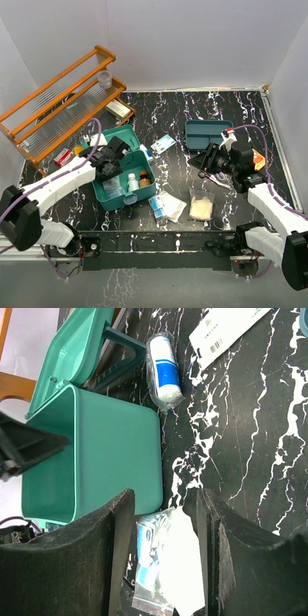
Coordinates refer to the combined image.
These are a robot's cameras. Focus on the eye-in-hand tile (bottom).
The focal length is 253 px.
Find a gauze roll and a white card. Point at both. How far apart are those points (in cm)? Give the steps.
Gauze roll: pixel (164, 372), depth ≈ 31.8 cm
White card: pixel (230, 327), depth ≈ 27.6 cm
Gap across the image ≈ 8.2 cm
Depth gap = 31.8 - 27.6 = 4.2 cm
Total distance = √(gap across the image² + depth gap²) = √(8.2² + 4.2²) = 9.2 cm
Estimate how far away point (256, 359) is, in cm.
25.5
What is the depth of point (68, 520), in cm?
29.9
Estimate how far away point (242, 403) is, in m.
0.27
